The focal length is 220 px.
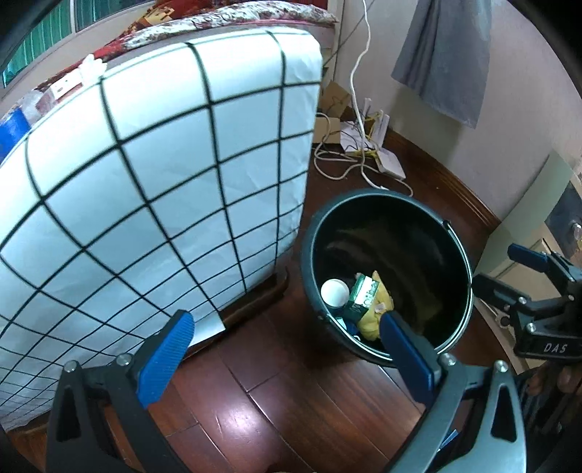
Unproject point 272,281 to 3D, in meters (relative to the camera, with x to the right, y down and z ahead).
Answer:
(-0.020, 0.055, 0.371)

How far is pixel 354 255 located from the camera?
39.4cm

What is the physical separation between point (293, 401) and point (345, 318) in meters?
0.189

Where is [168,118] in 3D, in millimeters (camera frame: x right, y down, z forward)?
(-52, -58, 77)

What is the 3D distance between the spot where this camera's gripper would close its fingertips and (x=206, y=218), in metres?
0.078

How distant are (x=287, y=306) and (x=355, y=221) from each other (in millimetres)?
225

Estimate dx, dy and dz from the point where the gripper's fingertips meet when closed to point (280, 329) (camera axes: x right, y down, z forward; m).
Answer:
(-0.007, 0.125, 0.290)

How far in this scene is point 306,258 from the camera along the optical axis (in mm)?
235

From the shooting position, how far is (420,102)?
1.879 feet

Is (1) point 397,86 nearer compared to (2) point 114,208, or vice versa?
(2) point 114,208

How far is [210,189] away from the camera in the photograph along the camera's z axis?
0.422 feet

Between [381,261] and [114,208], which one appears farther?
[381,261]

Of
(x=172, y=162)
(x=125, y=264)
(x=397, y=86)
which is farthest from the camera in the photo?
(x=397, y=86)

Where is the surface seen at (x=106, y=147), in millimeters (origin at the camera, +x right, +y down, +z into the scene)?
(-76, -43, 64)

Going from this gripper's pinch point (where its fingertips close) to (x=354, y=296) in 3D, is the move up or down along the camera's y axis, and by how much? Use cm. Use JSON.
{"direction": "down", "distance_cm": 3.9}

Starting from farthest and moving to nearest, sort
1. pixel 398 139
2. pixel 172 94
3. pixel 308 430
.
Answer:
pixel 398 139 → pixel 308 430 → pixel 172 94

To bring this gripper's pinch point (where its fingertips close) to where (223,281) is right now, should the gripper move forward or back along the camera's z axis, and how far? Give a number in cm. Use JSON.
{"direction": "forward", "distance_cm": 9.4}

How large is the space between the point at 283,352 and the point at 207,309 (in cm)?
21.4

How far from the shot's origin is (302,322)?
16.88 inches

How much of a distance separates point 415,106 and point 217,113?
87.1 centimetres

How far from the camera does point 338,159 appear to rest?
714mm

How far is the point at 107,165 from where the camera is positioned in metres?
0.070

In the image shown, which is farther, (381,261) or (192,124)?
(381,261)

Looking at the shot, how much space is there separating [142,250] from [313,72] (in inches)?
6.12

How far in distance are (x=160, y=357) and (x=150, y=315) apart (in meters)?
0.129

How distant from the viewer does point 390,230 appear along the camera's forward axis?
1.118ft

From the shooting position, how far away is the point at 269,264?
269 mm
